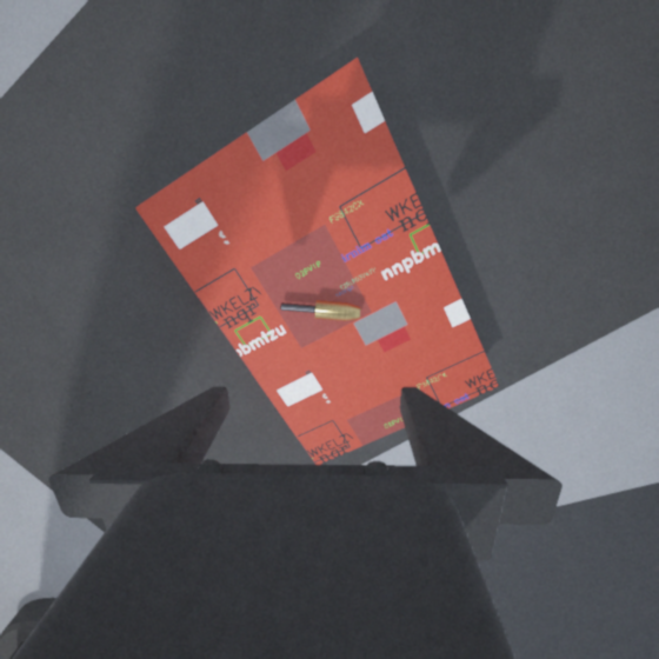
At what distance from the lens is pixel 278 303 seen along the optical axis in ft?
0.556

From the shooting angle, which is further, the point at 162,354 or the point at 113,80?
the point at 162,354

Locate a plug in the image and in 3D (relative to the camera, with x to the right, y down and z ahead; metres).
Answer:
(326, 310), at (-0.001, -0.010, 0.161)

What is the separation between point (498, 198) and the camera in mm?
173

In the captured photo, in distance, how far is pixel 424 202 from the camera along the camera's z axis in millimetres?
175

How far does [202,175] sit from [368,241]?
0.083m

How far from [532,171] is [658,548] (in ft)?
5.394

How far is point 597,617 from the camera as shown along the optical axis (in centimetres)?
125.2

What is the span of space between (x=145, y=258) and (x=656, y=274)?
0.294m

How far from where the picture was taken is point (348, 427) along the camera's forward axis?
0.640 ft

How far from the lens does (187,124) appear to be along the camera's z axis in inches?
6.46

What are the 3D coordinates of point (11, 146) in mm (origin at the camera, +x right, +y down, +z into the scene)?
(-167, -96, 169)

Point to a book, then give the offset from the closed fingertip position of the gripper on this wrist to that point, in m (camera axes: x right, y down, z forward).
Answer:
(324, 241), offset (0.003, -0.068, 0.042)

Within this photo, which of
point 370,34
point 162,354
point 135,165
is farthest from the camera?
point 162,354

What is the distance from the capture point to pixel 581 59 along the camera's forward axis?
0.499 ft

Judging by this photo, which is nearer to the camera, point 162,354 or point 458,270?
point 458,270

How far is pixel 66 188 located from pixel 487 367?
0.251 meters

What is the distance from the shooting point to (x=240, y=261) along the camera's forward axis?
0.533ft

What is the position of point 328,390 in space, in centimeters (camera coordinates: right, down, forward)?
(0.0, 3.5, 18.6)
